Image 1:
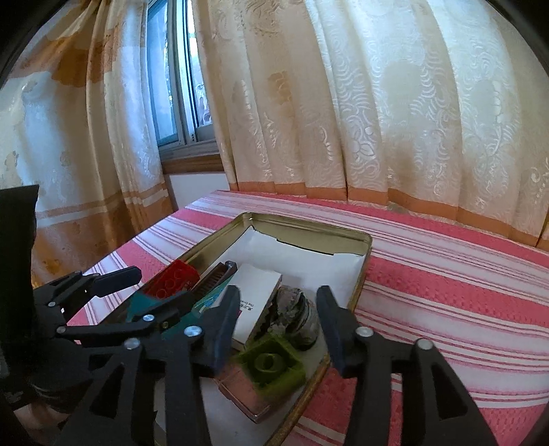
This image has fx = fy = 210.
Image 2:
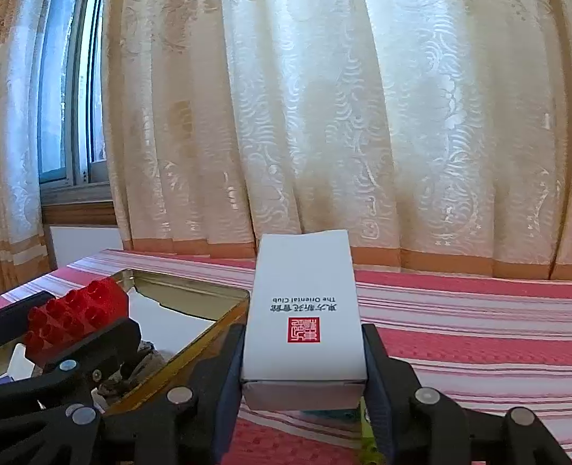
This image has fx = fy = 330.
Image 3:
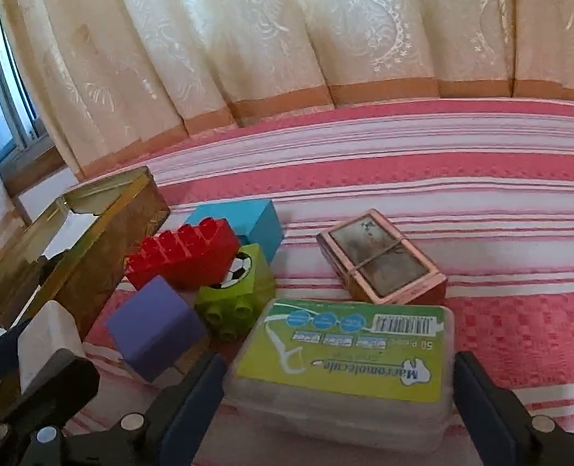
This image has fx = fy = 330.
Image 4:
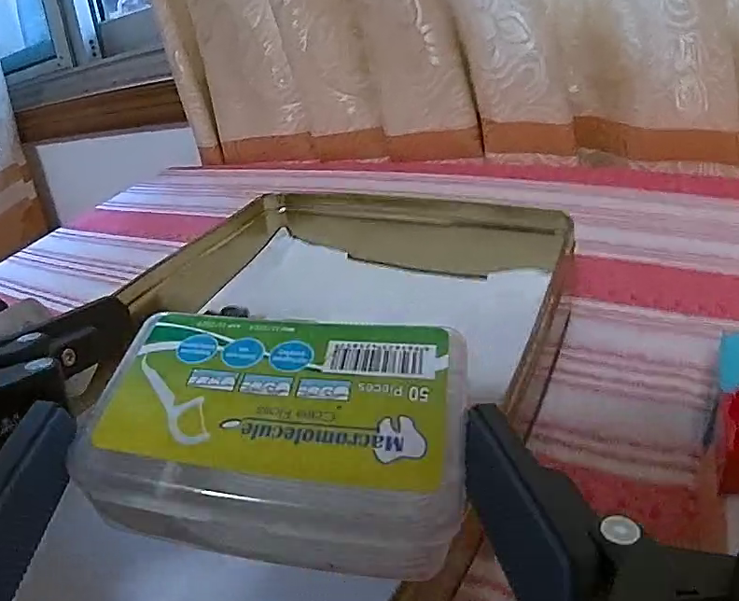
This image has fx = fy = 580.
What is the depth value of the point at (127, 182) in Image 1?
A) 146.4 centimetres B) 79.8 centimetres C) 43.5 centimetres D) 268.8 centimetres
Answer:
B
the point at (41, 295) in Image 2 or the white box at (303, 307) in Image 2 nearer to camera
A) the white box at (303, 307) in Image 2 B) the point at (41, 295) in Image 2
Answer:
A
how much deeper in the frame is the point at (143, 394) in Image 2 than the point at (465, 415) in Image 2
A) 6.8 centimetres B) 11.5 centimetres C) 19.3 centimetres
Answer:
B
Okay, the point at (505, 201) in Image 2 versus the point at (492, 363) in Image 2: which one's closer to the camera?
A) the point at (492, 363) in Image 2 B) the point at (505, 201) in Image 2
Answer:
A
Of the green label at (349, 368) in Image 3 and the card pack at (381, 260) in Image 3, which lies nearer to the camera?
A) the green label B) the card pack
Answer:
A
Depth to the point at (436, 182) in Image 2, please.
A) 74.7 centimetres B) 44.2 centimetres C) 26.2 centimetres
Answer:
B
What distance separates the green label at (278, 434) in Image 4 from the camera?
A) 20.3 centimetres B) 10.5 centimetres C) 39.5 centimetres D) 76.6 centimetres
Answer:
B
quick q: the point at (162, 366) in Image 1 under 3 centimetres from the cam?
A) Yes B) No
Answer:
B
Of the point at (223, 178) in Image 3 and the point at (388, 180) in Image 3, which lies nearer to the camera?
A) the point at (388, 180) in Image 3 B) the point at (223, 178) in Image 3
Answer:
A
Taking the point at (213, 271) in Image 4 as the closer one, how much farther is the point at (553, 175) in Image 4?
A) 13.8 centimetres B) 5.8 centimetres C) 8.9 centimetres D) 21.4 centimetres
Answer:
A
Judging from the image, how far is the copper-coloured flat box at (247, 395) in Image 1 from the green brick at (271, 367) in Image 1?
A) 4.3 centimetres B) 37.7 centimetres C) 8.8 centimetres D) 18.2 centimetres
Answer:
A
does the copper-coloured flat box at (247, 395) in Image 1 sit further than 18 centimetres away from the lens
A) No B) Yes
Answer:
A
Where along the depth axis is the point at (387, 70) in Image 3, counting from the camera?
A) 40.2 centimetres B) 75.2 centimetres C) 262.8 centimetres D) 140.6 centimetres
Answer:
A
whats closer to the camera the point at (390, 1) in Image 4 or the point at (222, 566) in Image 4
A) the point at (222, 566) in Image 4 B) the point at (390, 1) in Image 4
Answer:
A
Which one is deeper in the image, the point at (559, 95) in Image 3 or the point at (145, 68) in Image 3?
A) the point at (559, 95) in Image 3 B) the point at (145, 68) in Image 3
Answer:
B
